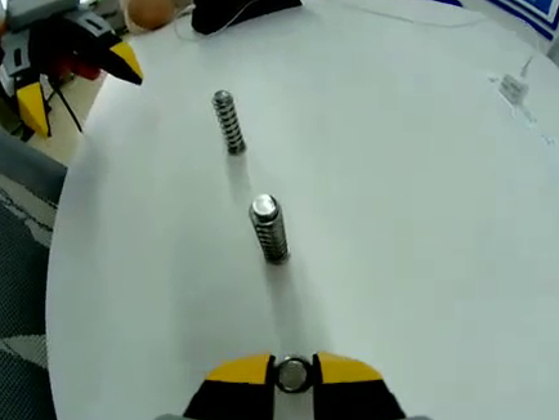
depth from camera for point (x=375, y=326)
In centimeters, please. 14.3cm, roughly.
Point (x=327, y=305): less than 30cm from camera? Yes.
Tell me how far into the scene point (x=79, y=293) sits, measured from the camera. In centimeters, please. The depth is 16.8cm.
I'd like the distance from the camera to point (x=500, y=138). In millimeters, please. Point (x=500, y=138) sits about 218mm away.
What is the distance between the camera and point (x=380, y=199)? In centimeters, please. I'd say 18.9cm.
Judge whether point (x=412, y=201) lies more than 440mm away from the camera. No.
